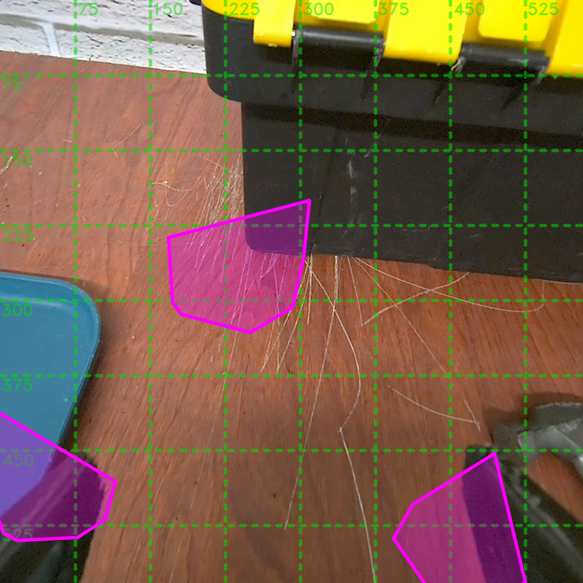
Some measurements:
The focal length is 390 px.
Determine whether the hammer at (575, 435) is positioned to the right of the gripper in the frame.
Yes.
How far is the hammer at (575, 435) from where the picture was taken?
16.2 centimetres.
